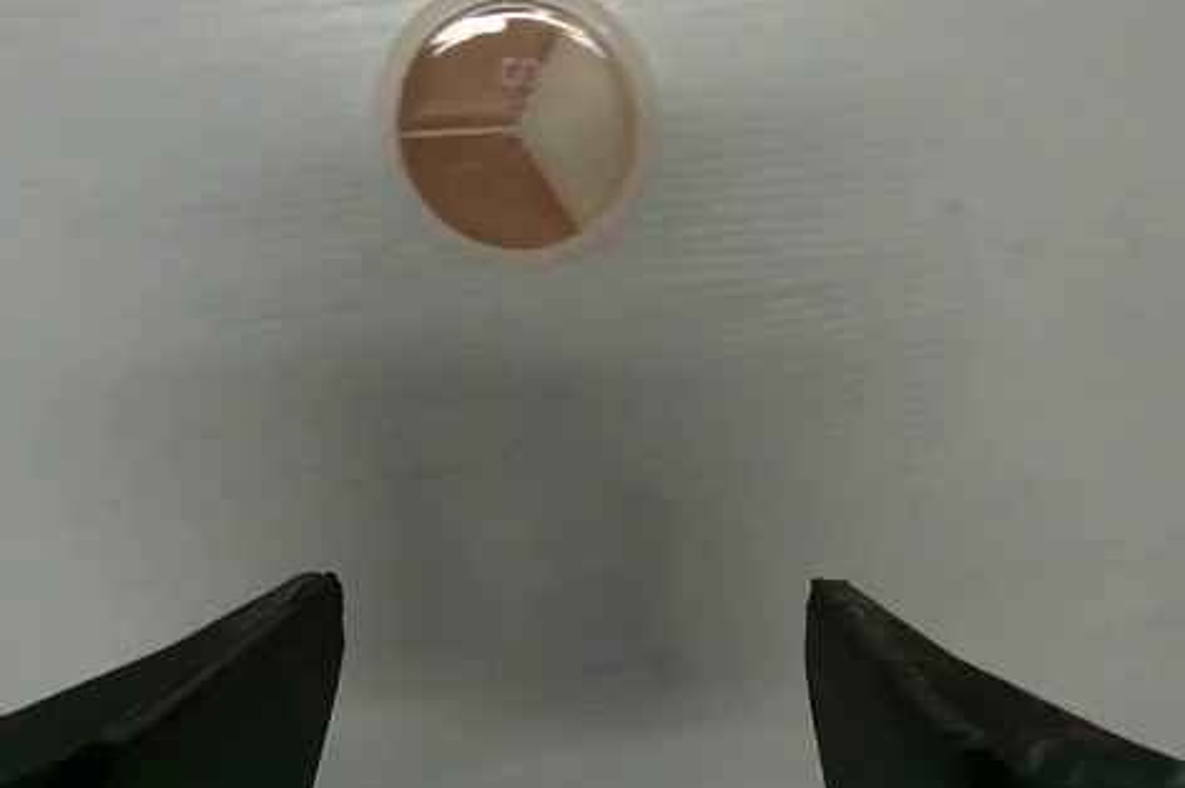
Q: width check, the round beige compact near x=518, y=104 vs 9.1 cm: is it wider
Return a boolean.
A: false
